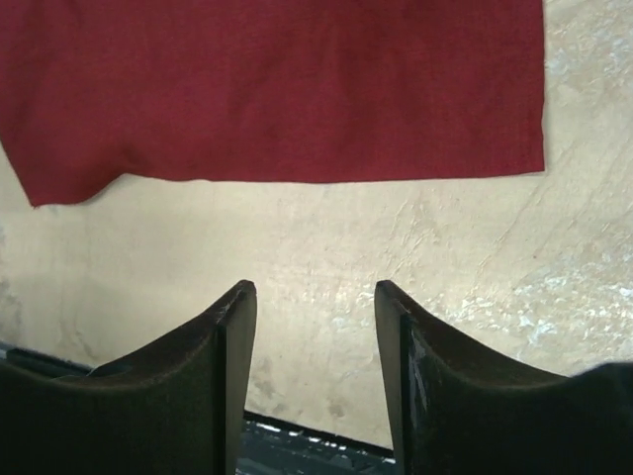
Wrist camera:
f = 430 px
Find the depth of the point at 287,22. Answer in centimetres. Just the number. 30.5
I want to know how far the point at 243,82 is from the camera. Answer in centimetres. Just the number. 32.7
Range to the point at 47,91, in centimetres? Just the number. 41.7
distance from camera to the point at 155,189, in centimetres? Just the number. 38.9
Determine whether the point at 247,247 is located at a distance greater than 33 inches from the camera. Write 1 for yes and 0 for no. 0
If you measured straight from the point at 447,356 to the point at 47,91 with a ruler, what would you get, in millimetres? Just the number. 471
